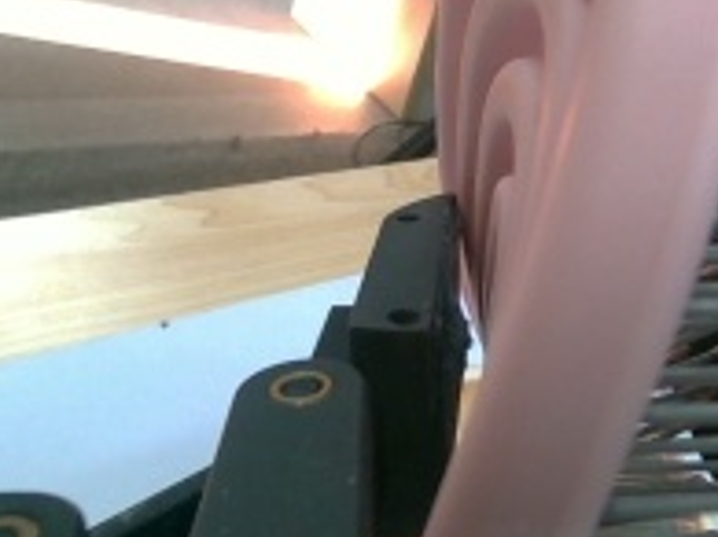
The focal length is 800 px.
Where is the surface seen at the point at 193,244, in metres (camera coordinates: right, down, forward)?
(-0.077, -0.012, 0.397)

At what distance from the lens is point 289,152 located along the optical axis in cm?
172.2

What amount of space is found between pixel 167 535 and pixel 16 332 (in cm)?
28.0

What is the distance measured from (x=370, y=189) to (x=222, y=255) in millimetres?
110

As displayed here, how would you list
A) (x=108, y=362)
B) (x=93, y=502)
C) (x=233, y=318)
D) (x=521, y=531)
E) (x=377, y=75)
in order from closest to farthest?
(x=521, y=531) < (x=93, y=502) < (x=108, y=362) < (x=233, y=318) < (x=377, y=75)

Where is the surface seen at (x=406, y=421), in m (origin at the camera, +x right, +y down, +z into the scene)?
(0.005, 0.016, 0.083)

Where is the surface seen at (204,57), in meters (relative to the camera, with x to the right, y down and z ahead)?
(-0.349, -0.493, 1.923)

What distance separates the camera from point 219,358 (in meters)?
0.32

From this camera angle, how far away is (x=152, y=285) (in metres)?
0.37

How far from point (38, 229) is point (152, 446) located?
0.14 meters

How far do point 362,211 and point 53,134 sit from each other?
4.173 ft

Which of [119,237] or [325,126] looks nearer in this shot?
[119,237]

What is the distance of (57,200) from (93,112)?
0.917 feet

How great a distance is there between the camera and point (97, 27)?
1.85 m

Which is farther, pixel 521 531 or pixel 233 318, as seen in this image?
pixel 233 318

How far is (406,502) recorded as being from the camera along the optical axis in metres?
0.08

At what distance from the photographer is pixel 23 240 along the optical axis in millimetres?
373

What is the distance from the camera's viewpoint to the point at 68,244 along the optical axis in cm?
37.8

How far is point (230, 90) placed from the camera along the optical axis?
6.049 ft

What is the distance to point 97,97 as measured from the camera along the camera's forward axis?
1696mm

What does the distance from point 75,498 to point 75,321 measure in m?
0.10

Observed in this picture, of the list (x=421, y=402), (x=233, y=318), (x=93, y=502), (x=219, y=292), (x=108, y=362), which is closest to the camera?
(x=421, y=402)

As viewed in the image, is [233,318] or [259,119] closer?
[233,318]
